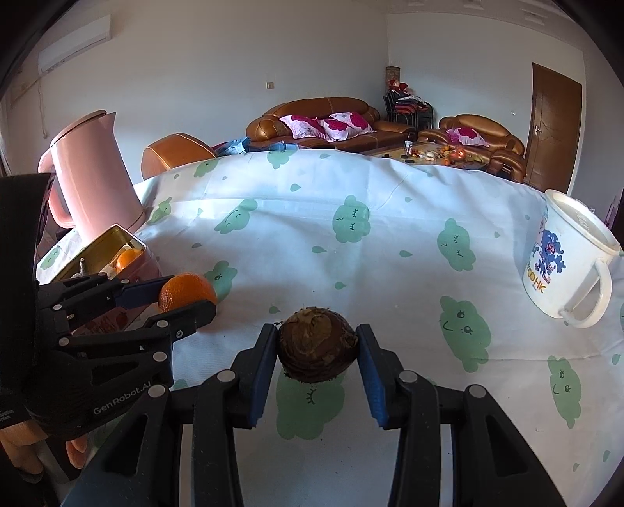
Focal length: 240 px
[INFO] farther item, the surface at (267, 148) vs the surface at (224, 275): The surface at (267, 148).
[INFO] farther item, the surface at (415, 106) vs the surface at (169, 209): The surface at (415, 106).
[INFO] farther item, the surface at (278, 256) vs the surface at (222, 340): The surface at (278, 256).
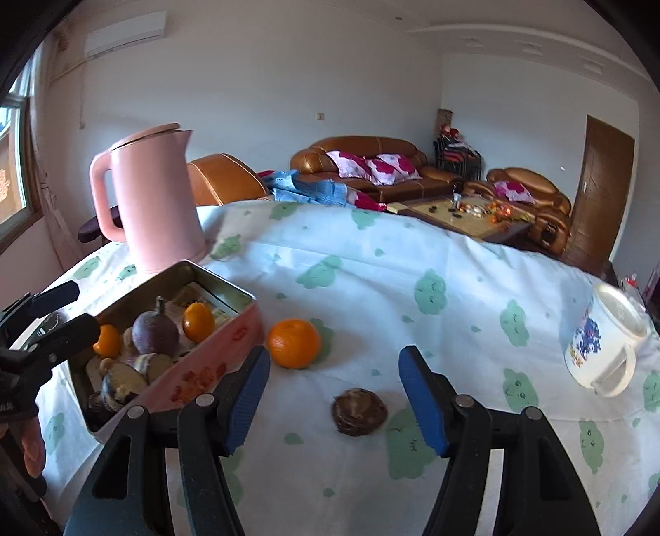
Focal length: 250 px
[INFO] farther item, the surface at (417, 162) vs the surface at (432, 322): The surface at (417, 162).
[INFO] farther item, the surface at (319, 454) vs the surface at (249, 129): The surface at (249, 129).
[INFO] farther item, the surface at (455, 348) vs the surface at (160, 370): The surface at (455, 348).
